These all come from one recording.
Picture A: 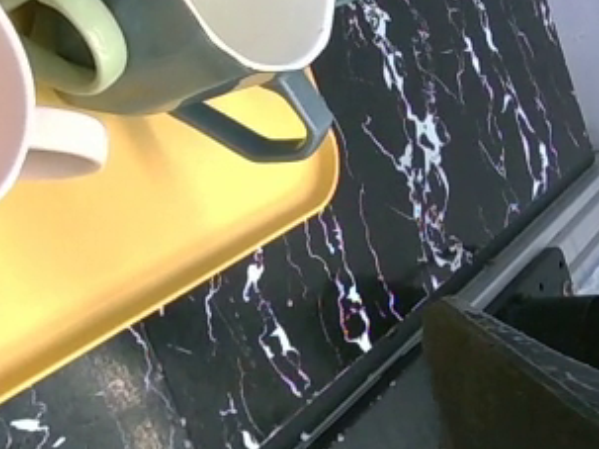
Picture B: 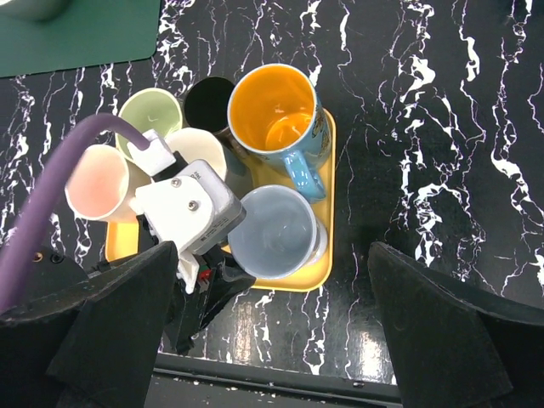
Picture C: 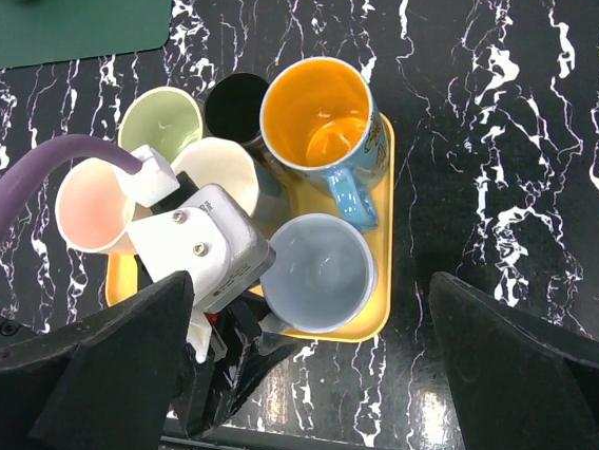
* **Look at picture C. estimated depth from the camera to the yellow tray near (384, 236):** 15 inches
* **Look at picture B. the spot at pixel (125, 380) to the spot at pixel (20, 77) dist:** 26 inches
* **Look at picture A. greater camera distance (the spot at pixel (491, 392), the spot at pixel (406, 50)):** the spot at pixel (406, 50)
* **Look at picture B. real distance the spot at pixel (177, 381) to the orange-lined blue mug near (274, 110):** 14 inches
